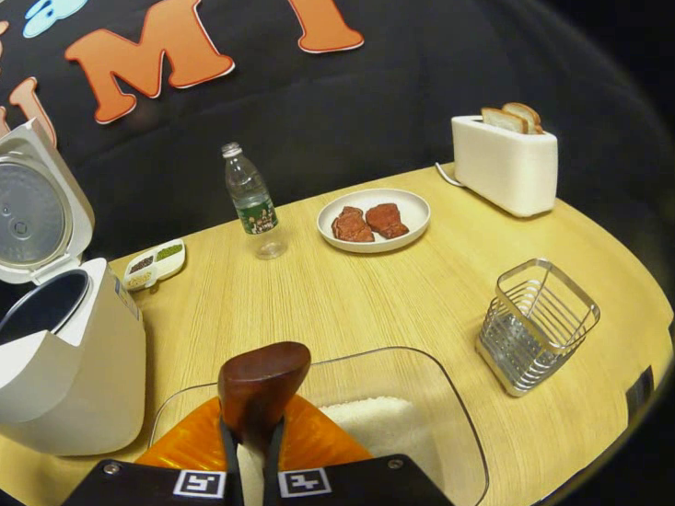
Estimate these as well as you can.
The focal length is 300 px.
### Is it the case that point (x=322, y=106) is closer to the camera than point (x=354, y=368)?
nope

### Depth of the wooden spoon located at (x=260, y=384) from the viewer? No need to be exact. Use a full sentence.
From the look of it, the wooden spoon located at (x=260, y=384) is 8 centimetres from the camera.

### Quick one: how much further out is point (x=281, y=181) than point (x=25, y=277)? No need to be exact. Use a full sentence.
Relative to point (x=25, y=277), point (x=281, y=181) is further back by 43 centimetres.

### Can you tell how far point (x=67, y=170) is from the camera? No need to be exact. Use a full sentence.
The estimated depth of point (x=67, y=170) from the camera is 25 centimetres.

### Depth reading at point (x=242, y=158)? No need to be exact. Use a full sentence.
In this image, the depth of point (x=242, y=158) is roughly 42 centimetres.

